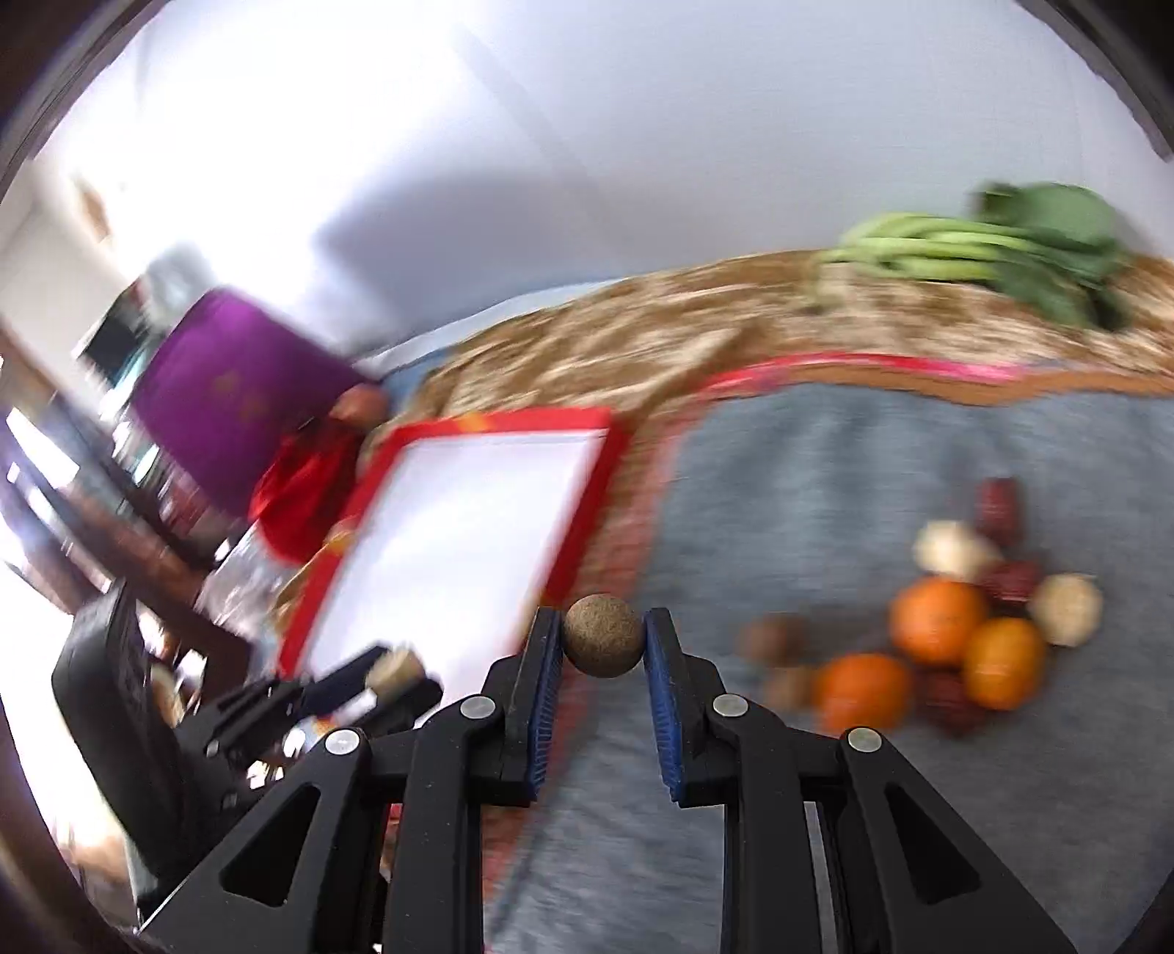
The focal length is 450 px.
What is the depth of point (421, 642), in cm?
27.6
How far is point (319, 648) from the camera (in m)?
0.34
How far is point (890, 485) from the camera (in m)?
0.16
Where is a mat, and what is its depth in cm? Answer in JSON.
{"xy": [808, 468], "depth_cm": 18.7}
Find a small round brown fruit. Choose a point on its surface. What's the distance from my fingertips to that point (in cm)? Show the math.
Where the fingertips would meet: pixel (601, 626), depth ~ 12.9 cm
Small round brown fruit: pixel (602, 635), depth ~ 10.7 cm
Ahead = object depth - fingertip depth = 10.7 - 12.9 = -2.2 cm
Right of the fingertips ~ 0.0 cm
Down from the fingertips ~ -0.4 cm
Straight-line distance = sqrt(ahead**2 + right**2 + down**2) = sqrt((-2.2)**2 + 0.0**2 + (-0.4)**2) = 2.2 cm
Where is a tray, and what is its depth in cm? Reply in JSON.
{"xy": [588, 505], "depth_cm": 23.4}
